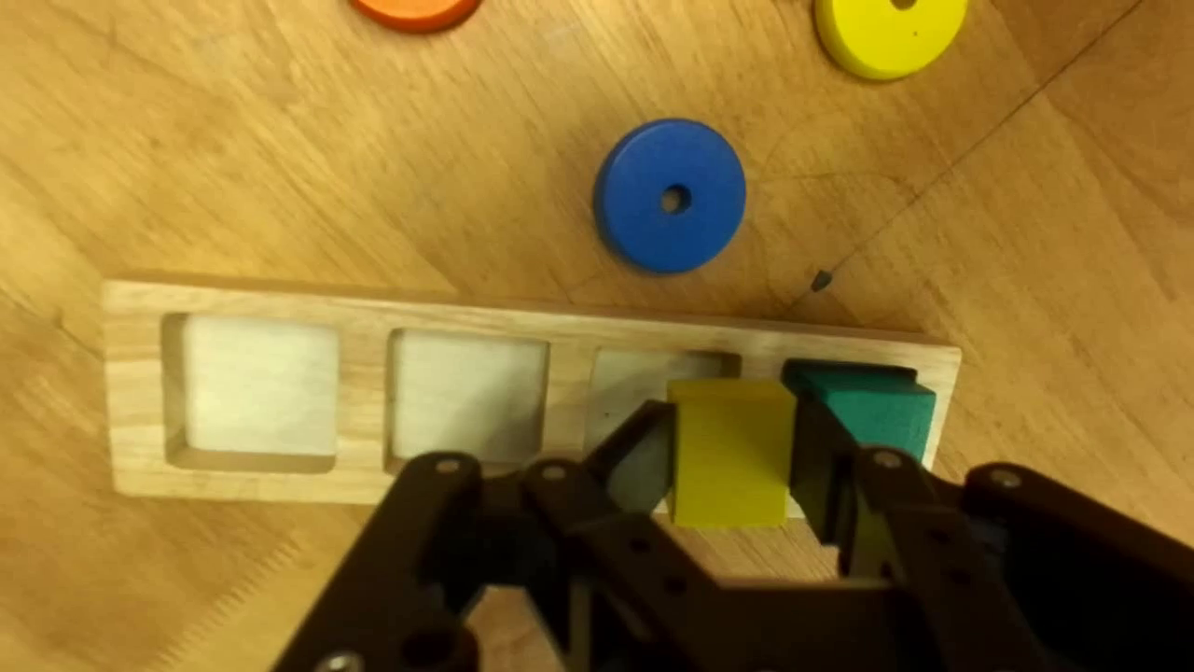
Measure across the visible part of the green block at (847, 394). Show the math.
Physical size ≈ 3.9 cm
Edges: (786, 376), (932, 420)
Size in the image = √((932 - 786)² + (420 - 376)²) = 152 px
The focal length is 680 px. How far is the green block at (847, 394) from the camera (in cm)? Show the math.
Depth = focal length · physical size / size in the image = 680 · 3.9 / 152 = 17.4 cm
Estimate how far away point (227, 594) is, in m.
0.188
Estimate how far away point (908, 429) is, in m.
0.177
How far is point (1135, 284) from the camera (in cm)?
20.4
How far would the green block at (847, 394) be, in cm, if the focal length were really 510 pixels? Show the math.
Depth = focal length · physical size / size in the image = 510 · 3.9 / 152 = 13.1 cm
